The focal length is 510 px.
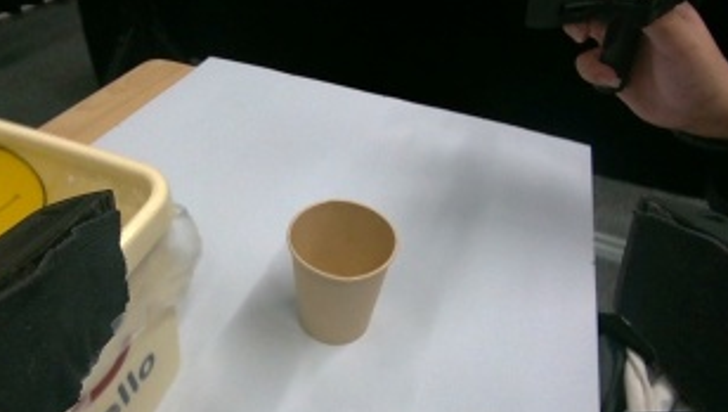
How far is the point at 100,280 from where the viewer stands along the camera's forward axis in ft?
0.268

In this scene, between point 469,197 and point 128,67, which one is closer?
point 469,197

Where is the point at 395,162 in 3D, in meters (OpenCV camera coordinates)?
(0.033, -0.047, 0.550)

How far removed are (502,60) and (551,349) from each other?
2.877ft

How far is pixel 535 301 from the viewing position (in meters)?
0.423

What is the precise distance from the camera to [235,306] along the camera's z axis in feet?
1.248

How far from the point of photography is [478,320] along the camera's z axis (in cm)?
40.0

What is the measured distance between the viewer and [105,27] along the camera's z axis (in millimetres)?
1530

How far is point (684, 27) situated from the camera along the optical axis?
1.205ft

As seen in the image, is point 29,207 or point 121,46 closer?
point 29,207

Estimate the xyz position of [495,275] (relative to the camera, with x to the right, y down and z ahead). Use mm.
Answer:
(108, 58, 438)

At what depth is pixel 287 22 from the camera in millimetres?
1299

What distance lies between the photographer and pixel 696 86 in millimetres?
387

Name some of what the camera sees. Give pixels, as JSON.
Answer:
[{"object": "paper cup", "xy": [341, 268]}]

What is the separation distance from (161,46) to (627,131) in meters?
1.297

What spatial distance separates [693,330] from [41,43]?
261.8cm

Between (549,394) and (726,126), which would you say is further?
(726,126)

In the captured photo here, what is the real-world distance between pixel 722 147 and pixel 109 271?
1.548 ft
